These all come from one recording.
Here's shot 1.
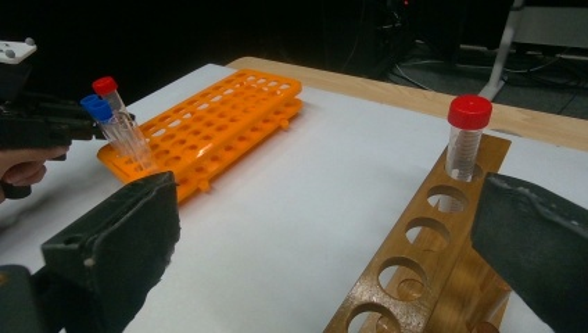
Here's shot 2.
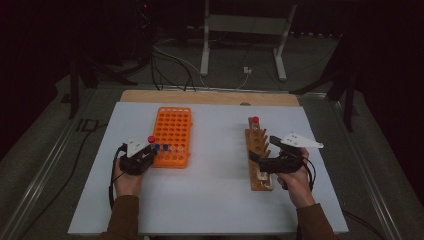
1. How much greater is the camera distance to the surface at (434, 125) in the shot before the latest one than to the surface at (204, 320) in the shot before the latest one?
0.139 m
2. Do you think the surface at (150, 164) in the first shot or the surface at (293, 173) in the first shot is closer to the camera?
The surface at (150, 164) in the first shot
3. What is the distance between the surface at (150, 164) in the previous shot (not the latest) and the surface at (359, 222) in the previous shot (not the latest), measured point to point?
0.209 m
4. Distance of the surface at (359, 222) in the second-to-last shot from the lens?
0.277 m
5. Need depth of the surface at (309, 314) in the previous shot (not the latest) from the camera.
0.221 m
